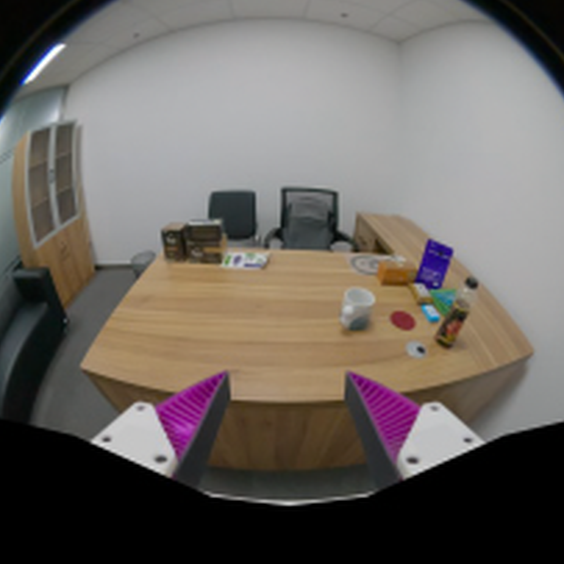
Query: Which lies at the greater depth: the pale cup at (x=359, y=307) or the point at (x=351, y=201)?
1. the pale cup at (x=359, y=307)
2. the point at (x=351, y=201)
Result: 2. the point at (x=351, y=201)
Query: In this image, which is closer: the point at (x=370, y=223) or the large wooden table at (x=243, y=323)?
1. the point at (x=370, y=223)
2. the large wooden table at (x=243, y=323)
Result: 2. the large wooden table at (x=243, y=323)
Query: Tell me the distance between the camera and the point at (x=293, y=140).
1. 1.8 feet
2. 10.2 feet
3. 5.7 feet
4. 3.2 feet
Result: 3. 5.7 feet
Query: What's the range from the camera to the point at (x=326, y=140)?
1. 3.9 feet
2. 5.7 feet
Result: 2. 5.7 feet
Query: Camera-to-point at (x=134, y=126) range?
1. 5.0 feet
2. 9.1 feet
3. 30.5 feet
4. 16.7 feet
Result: 1. 5.0 feet
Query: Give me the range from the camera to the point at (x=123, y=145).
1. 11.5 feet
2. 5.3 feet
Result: 2. 5.3 feet
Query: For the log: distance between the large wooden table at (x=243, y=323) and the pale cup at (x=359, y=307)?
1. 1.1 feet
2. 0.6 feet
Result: 1. 1.1 feet
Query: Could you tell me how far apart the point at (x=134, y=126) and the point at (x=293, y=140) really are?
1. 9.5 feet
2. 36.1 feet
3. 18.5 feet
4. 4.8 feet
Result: 4. 4.8 feet
